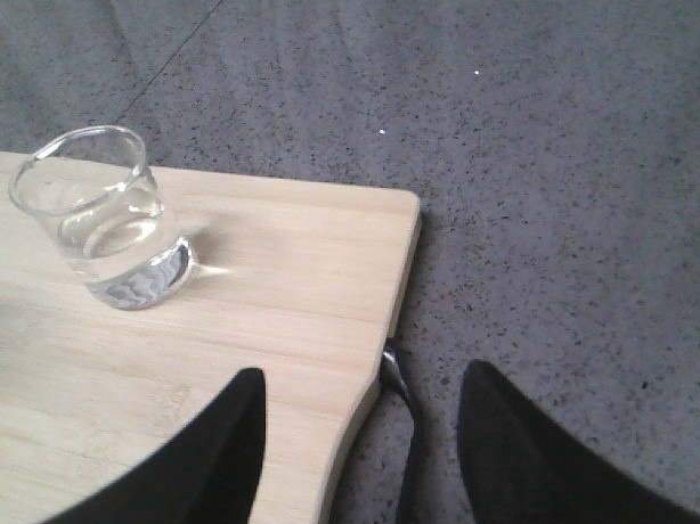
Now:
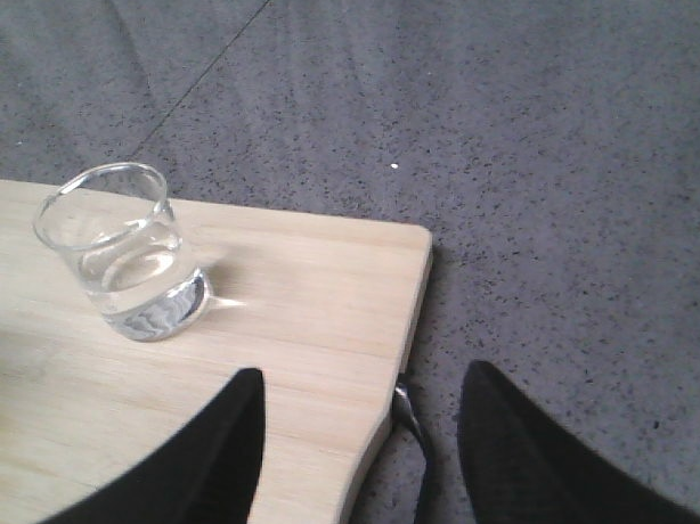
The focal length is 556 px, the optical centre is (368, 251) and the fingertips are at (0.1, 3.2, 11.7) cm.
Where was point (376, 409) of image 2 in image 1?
[364, 373]
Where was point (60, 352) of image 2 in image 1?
[43, 322]
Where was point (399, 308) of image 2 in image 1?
[387, 273]
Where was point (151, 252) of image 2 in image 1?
[133, 220]
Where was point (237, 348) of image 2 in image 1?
[223, 315]
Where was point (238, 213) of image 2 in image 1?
[223, 181]
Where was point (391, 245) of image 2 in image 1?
[379, 211]
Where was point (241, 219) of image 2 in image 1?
[226, 186]
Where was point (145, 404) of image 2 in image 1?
[130, 372]
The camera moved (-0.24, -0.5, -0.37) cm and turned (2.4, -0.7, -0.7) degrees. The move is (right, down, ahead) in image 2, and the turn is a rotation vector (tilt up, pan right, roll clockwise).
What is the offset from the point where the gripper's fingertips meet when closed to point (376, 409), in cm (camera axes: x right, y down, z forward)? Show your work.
Same point in image 1: (364, 373)
Lens distortion: small
Corrected for the turn = (364, 373) rotated by (-2.4, 0.7, 0.7) degrees = (369, 398)
Shift in y = 398 - 409 = -11 px
Pixels from centre = 398 - 251 = 147 px
Depth = (focal length * move down - pixels from centre * move ahead) / shift = (556 * (-0.5) - 147 * (-0.37)) / (-11) = (-278 - (-54.39)) / (-11) = -223.61 / (-11) = 20.3 cm
Right of the camera = (x - centre x) * depth / focal length = (376 - 368) * 20.3 / 556 = 0.3 cm
Down from the camera = (y - centre y) * depth / focal length = (409 - 251) * 20.3 / 556 = 5.8 cm
Offset = (right, down, depth) - fingertips = (0.3, 5.8, 20.3) - (0.1, 3.2, 11.7) = (0.2, 2.6, 8.6) cm
Would closing now pinch that exact spot? no
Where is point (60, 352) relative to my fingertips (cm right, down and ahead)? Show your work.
Same point in image 1: (43, 322)
Lens distortion: small
Corrected for the turn = (43, 322) rotated by (-2.4, 0.7, 0.7) degrees = (49, 341)
Shift in x = 49 - 60 = -11 px
Pixels from centre = 49 - 368 = -319 px
Depth = (focal length * move right - pixels from centre * move ahead) / shift = (556 * (-0.24) - (-319) * (-0.37)) / (-11) = (-133.44 - 118.03) / (-11) = -251.47 / (-11) = 22.9 cm
Right of the camera = (x - centre x) * depth / focal length = (60 - 368) * 22.9 / 556 = -12.7 cm
Down from the camera = (y - centre y) * depth / focal length = (352 - 251) * 22.9 / 556 = 4.2 cm
Offset = (right, down, depth) - fingertips = (-12.7, 4.2, 22.9) - (0.1, 3.2, 11.7) = (-12.8, 1.0, 11.2) cm
Would closing now pinch that exact spot? no
